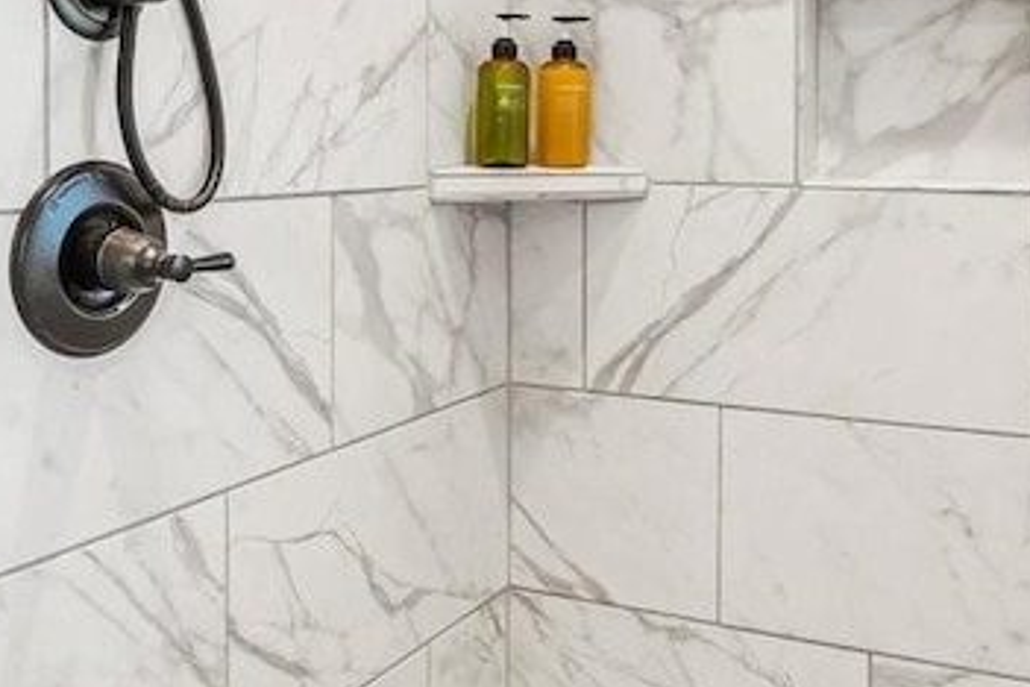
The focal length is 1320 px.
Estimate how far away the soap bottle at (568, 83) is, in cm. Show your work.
Opposite edges: (564, 14), (564, 171)
Real size ~ 19.1 cm
Size in the image = 171 - 14 = 157 px
Distance = focal length * real size / size in the image = 1320 * 19.1 / 157 = 160.6 cm
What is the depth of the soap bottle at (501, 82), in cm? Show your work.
Opposite edges: (503, 13), (500, 169)
Real size ~ 18.8 cm
Size in the image = sqrt((503 - 500)**2 + (169 - 13)**2) = 156 px
Distance = focal length * real size / size in the image = 1320 * 18.8 / 156 = 159.1 cm
